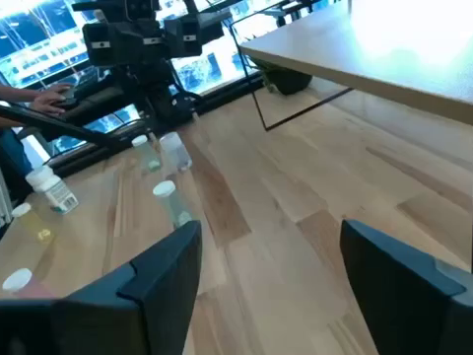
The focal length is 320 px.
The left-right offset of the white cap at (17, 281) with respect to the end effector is 247 mm to the left.
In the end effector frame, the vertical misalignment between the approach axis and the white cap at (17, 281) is 158 mm down.
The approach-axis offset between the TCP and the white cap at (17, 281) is 171 mm.
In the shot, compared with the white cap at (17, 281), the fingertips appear higher.
